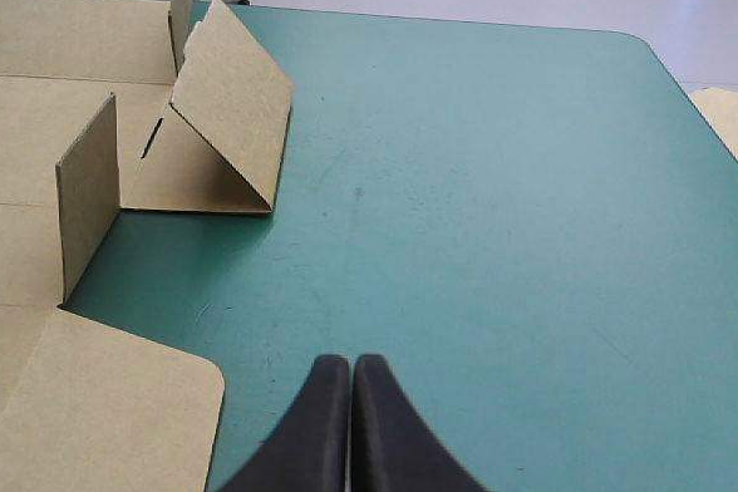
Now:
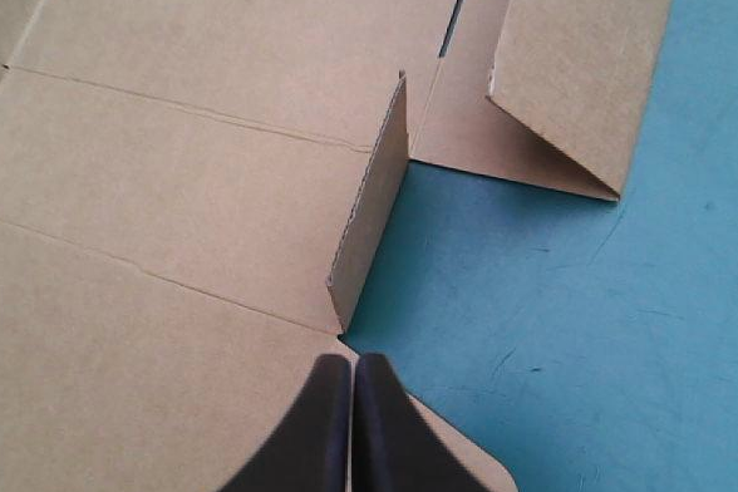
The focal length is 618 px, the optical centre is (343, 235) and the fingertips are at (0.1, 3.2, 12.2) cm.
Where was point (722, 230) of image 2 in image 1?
[334, 222]
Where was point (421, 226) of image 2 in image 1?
[131, 245]
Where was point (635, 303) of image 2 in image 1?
[290, 262]
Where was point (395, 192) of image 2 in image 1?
[109, 220]
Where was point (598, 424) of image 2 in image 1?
[276, 328]
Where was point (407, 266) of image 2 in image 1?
[120, 268]
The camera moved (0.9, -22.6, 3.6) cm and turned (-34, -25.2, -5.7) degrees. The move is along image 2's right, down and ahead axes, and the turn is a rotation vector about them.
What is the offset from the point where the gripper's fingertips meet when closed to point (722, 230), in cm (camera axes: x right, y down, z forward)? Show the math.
Match in image 1: (334, 222)
Lens distortion: small
Corrected for the turn = (334, 222) rotated by (34, 25.2, 5.7) degrees = (692, -220)
Shift in y = -220 − 230 = -450 px
Pixels from centre = -220 − 235 = -455 px
Depth = (focal length × move down − pixels from centre × move ahead) / shift = (618 × (-22.6) − (-455) × 3.6) / (-450) = (-13966.8 − (-1638)) / (-450) = -12328.8 / (-450) = 27.4 cm
Right of the camera ≈ 16.6 cm
Down from the camera ≈ -0.2 cm
Offset = (right, down, depth) − fingertips = (16.6, -0.2, 27.4) − (0.1, 3.2, 12.2) = (16.5, -3.4, 15.2) cm
Is that point where the fingertips would close? no
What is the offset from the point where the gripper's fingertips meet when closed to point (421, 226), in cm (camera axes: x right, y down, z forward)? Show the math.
Match in image 1: (131, 245)
Lens distortion: small
Corrected for the turn = (131, 245) rotated by (34, 25.2, 5.7) degrees = (427, -174)
Shift in y = -174 − 226 = -400 px
Pixels from centre = -174 − 235 = -409 px
Depth = (focal length × move down − pixels from centre × move ahead) / shift = (618 × (-22.6) − (-409) × 3.6) / (-400) = (-13966.8 − (-1472.4)) / (-400) = -12494.4 / (-400) = 31.2 cm
Right of the camera = (x − centre x) × depth / focal length = (421 − 343) × 31.2 / 618 = 3.9 cm
Down from the camera = (y − centre y) × depth / focal length = (226 − 235) × 31.2 / 618 = -0.5 cm
Offset = (right, down, depth) − fingertips = (3.9, -0.5, 31.2) − (0.1, 3.2, 12.2) = (3.8, -3.7, 19.0) cm
Is that point where the fingertips would close? no
